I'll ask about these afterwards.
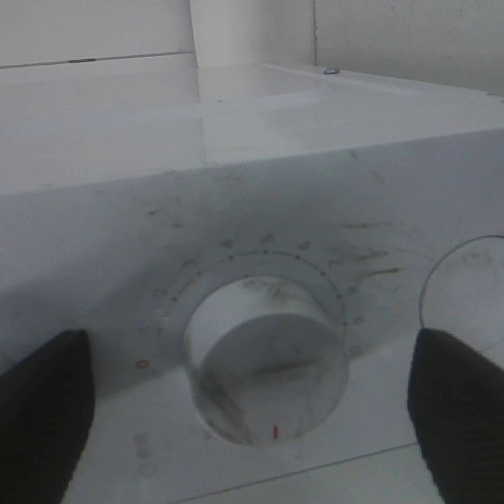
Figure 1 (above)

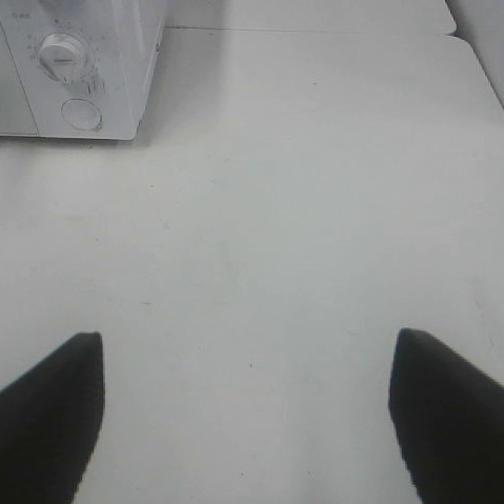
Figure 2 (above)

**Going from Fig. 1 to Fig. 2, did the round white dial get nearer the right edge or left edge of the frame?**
left edge

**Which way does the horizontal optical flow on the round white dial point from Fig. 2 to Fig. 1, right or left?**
right

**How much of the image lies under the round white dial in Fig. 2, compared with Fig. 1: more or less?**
more

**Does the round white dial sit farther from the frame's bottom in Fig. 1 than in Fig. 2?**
no

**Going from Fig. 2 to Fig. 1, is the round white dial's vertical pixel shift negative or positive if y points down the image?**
positive

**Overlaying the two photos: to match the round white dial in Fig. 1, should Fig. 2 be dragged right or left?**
right

